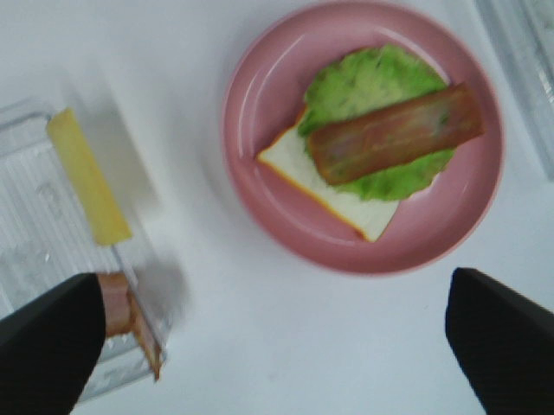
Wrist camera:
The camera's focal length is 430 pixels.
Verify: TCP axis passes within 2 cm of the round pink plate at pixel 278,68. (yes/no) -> no
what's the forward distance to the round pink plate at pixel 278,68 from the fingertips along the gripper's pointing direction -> About 0.232 m along the axis.
